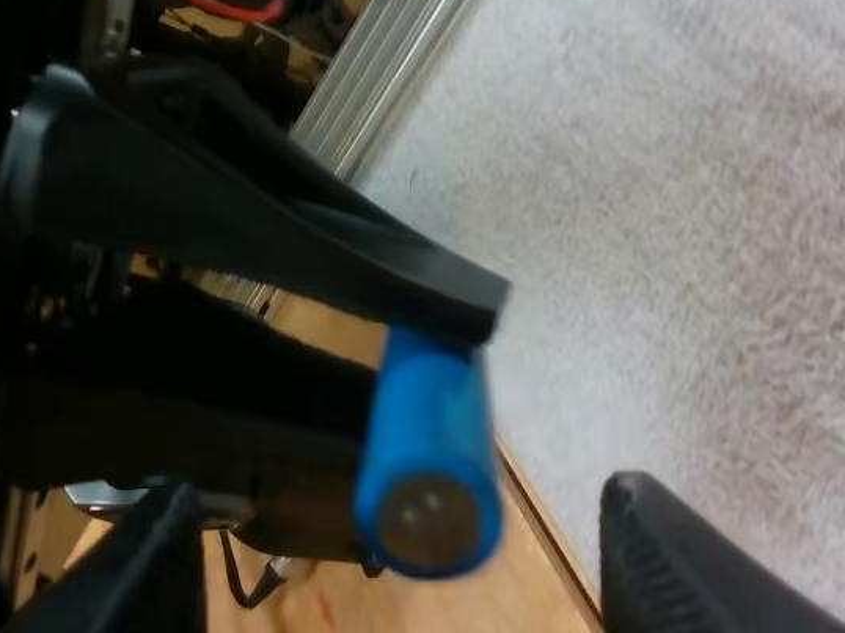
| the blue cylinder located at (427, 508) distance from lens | 0.12 metres |
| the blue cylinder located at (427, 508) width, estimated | 0.02 metres |
